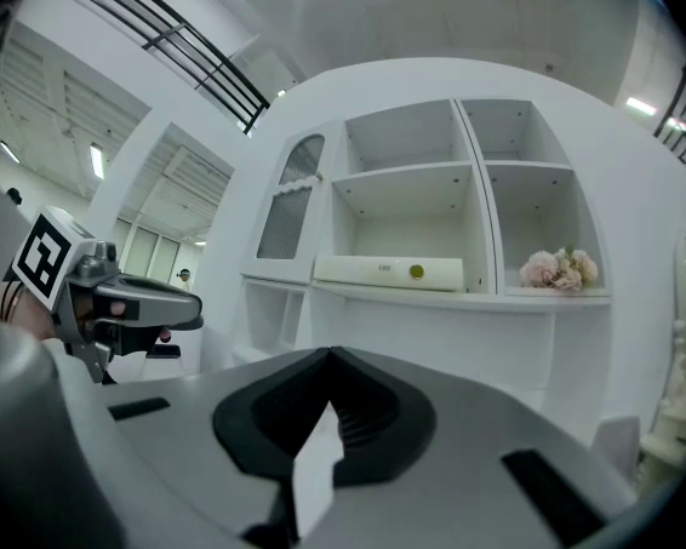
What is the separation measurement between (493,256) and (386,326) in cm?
38.1

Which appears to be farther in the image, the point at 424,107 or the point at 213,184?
the point at 213,184

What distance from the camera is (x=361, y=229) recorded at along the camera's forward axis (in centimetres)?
68.3

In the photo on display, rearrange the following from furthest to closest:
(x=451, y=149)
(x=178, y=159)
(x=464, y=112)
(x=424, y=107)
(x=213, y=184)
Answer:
(x=213, y=184), (x=178, y=159), (x=451, y=149), (x=424, y=107), (x=464, y=112)

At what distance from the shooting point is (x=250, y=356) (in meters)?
0.506

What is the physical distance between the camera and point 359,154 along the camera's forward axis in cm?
69.0

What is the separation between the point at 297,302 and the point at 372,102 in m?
1.270

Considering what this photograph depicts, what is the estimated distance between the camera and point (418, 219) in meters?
0.595

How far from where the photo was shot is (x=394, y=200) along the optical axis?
1.784 ft

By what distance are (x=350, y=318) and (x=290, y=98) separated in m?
2.405

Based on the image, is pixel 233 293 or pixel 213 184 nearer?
pixel 233 293

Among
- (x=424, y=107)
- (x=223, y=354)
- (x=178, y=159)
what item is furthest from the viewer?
(x=178, y=159)

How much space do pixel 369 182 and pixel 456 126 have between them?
336mm

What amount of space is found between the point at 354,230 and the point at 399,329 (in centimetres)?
37.6

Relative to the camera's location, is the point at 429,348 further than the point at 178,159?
No

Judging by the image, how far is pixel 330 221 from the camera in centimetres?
51.2

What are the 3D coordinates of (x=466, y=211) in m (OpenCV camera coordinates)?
(0.353, -0.172, 0.455)

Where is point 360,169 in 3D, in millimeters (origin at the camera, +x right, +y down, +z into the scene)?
(81, -448, 708)

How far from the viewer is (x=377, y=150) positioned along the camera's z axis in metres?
0.671

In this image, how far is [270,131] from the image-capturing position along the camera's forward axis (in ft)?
4.597

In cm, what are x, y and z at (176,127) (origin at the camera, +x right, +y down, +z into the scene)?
(-141.7, -124.6, 90.8)

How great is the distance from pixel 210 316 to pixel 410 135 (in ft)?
4.975

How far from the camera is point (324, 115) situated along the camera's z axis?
3.475 ft
